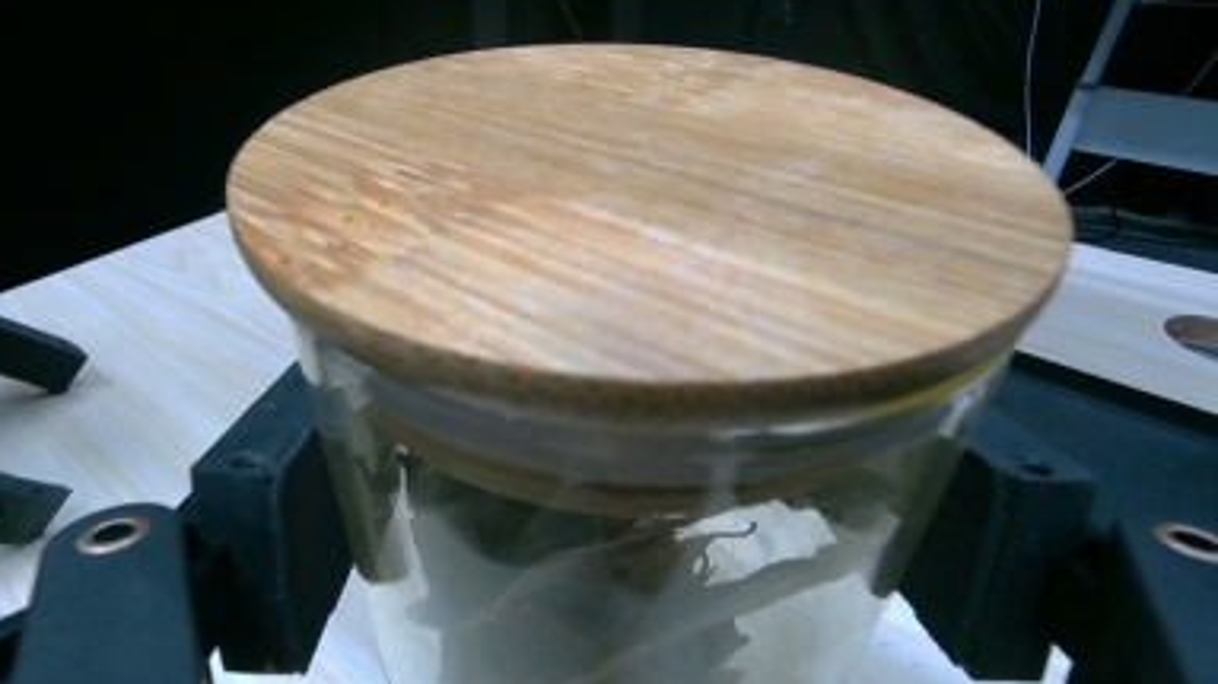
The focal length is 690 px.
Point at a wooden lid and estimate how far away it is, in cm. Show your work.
Location: (593, 230)
Endpoints: (236, 230), (1070, 230)
Size in pixels = 1070 - 236 = 834 px
Actual size ~ 6.6 cm
Depth = focal length * actual size / size in pixels = 690 * 6.6 / 834 = 5.5 cm
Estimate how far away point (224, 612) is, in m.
0.070
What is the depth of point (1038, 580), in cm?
6.9
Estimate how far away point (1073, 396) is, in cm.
28.0
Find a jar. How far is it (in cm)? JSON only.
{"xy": [659, 272], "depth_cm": 4.9}
